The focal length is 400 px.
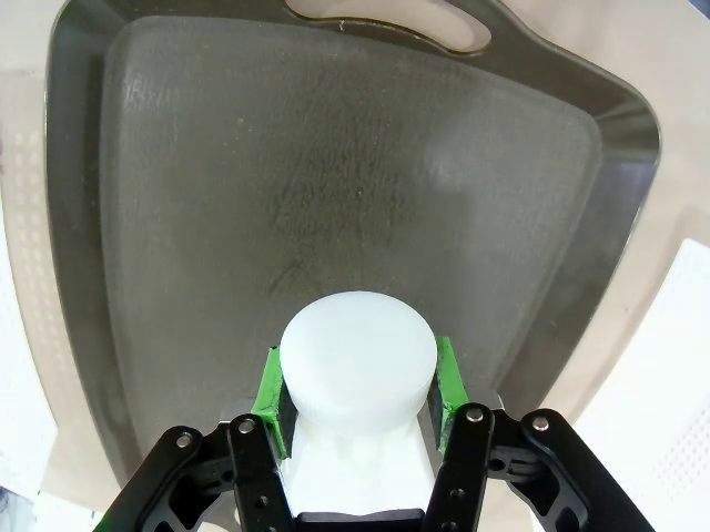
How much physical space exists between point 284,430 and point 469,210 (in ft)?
0.442

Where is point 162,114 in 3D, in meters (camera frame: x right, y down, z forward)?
(-0.089, -0.074, 0.160)

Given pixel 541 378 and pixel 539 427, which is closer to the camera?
pixel 539 427

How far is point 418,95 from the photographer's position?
16.4 cm

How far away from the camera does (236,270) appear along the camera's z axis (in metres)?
0.203

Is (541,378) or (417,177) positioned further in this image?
(541,378)

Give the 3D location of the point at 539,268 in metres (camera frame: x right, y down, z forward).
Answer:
(0.104, -0.004, 0.211)

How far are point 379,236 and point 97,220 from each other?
0.480 feet

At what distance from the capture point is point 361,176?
182mm

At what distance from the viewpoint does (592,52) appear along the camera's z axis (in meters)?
0.154

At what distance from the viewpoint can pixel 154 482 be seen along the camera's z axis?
8.1cm

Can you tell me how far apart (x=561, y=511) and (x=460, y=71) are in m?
0.169

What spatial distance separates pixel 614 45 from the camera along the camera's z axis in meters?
0.152

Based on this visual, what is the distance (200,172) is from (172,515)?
0.482 ft

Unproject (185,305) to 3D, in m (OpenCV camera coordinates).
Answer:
(-0.095, 0.017, 0.211)

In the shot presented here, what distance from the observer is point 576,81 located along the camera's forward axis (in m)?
0.143

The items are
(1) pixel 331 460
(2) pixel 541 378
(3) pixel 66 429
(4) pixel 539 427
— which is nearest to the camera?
(4) pixel 539 427

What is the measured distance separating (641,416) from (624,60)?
32.2 cm

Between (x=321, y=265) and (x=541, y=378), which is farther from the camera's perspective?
(x=541, y=378)

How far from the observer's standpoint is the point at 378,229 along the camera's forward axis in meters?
0.196

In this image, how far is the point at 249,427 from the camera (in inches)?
4.13

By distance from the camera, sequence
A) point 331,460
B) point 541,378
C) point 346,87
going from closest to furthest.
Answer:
1. point 331,460
2. point 346,87
3. point 541,378

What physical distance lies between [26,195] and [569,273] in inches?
12.57
